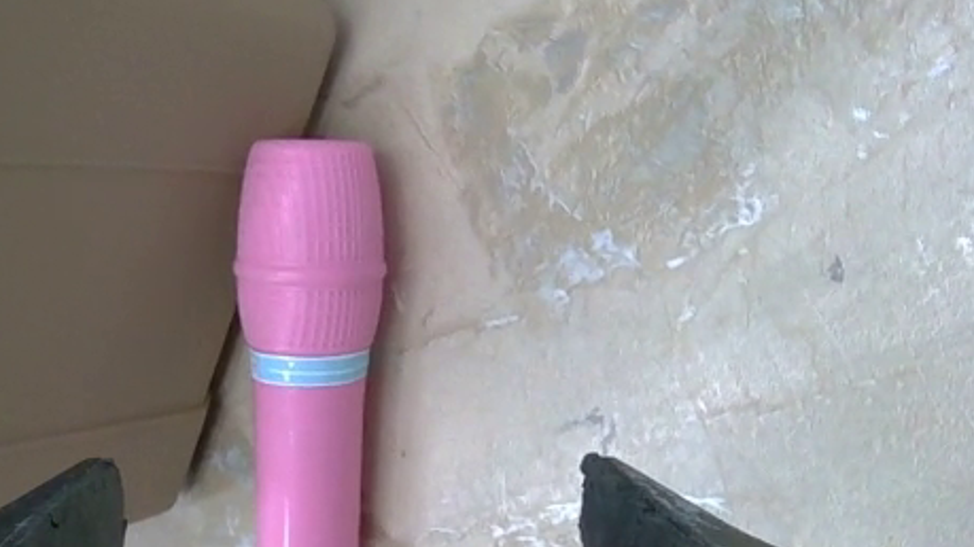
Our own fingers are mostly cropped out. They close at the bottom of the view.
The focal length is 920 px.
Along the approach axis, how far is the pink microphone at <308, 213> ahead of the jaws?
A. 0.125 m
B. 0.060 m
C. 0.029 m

A.

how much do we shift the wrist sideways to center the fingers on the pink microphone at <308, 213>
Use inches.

0.4 in left.

